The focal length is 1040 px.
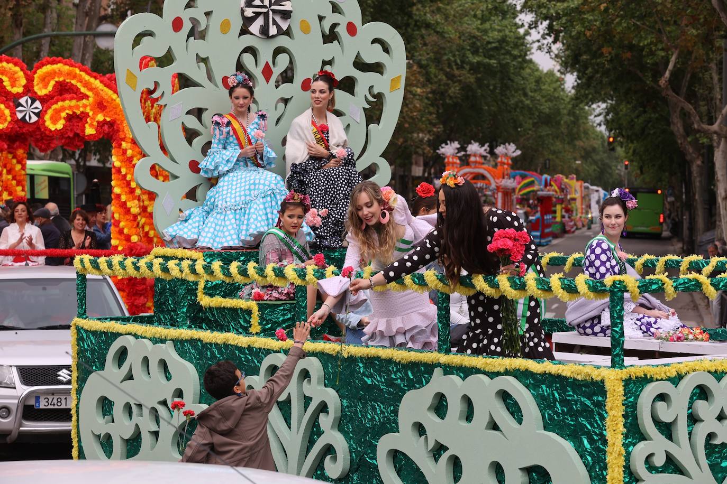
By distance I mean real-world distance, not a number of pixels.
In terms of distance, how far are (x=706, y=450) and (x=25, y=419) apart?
5.48 meters

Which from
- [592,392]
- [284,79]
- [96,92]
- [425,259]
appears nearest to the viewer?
[592,392]

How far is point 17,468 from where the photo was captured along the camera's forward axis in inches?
126

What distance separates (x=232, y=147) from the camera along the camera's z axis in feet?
27.7

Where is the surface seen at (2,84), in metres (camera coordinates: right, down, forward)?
(-4.31, -1.89, 12.44)

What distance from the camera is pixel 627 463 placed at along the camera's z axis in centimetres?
441

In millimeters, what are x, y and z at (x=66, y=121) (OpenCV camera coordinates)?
(-3418, -1387, 12000)

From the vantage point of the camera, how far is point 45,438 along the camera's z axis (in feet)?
26.8

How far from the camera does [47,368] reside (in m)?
8.30

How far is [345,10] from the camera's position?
914cm

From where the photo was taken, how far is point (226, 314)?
7426mm

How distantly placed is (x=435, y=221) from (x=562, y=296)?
3.13 metres

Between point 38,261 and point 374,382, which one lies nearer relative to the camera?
point 374,382

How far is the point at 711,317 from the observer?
19266 mm

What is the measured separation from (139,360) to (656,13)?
16.4 metres

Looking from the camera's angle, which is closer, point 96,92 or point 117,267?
point 117,267

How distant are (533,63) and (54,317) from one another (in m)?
49.3

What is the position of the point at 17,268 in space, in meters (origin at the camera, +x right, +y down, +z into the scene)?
(-3.22, 0.24, 9.70)

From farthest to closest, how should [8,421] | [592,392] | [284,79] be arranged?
1. [284,79]
2. [8,421]
3. [592,392]

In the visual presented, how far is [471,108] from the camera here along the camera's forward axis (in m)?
47.2

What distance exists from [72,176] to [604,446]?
34.2m

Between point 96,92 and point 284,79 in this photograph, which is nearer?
point 96,92

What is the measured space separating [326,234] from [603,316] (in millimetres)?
2721
